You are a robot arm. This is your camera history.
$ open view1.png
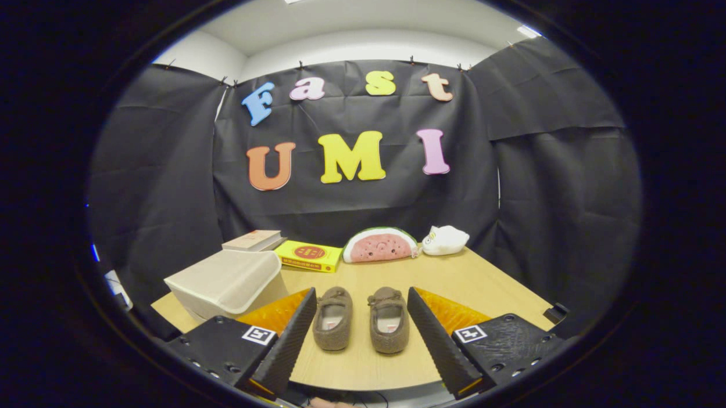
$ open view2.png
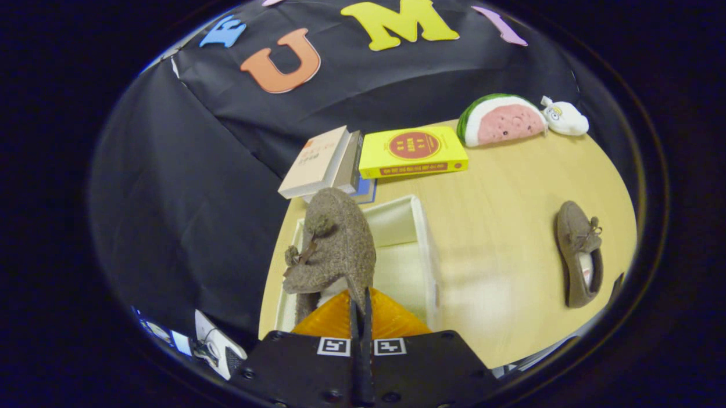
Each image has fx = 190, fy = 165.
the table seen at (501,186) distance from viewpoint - 34.1 cm
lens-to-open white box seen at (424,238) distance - 18.1 cm
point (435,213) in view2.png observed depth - 37.8 cm
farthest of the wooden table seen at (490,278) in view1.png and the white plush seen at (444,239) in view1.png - the white plush
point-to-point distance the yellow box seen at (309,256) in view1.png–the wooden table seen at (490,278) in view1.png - 65.8 cm
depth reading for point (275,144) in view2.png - 78.3 cm
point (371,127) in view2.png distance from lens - 71.3 cm
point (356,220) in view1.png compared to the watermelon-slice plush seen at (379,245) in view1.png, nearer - the watermelon-slice plush seen at (379,245) in view1.png
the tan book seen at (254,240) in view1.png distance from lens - 69.7 cm
